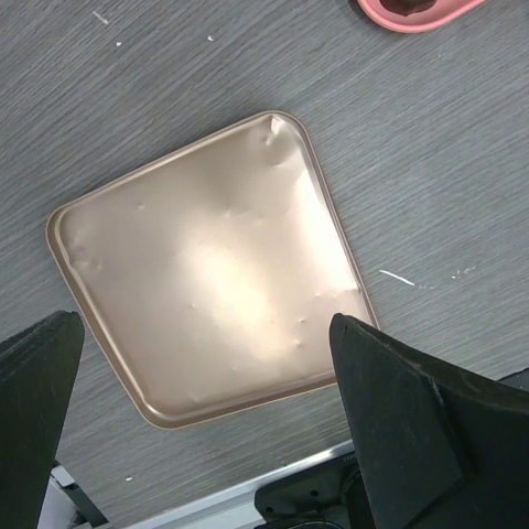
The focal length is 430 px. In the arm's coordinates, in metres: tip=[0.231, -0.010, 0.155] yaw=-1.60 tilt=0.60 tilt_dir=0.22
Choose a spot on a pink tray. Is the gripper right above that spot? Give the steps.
Pink tray: pixel (425, 21)
Where the gripper would land: (242, 232)
Offset right in the image ≈ 0.096 m
Offset up in the image ≈ 0.119 m
Image right, in the arm's axes = (cos(yaw), sin(yaw)) = (cos(-1.60), sin(-1.60)) = (-0.029, -1.000)
Image up, in the arm's axes = (-sin(yaw), cos(yaw)) = (1.000, -0.029)
Move = offset right × image right + offset up × image up = 0.096 × (-0.029, -1.000) + 0.119 × (1.000, -0.029) = (0.116, -0.099) m
Target = tip + move = (0.231, -0.010) + (0.116, -0.099) = (0.347, -0.109) m
Length of the move = √(0.116² + (-0.099)²) = 0.153 m
Lined up (within 0.02 m)? 0.153 ≥ 0.02, so no
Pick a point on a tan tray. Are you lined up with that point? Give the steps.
Tan tray: pixel (207, 267)
Where the gripper would land: (242, 232)
Offset right in the image ≈ -0.023 m
Offset up in the image ≈ -0.026 m
Image right, in the arm's axes = (cos(yaw), sin(yaw)) = (cos(-1.60), sin(-1.60)) = (-0.029, -1.000)
Image up, in the arm's axes = (-sin(yaw), cos(yaw)) = (1.000, -0.029)
Move = offset right × image right + offset up × image up = -0.023 × (-0.029, -1.000) + (-0.026) × (1.000, -0.029) = (-0.025, 0.024) m
Target = tip + move = (0.231, -0.010) + (-0.025, 0.024) = (0.206, 0.014) m
Length of the move = √((-0.025)² + 0.024²) = 0.035 m
Lined up (within 0.02 m)? 0.035 ≥ 0.02, so no
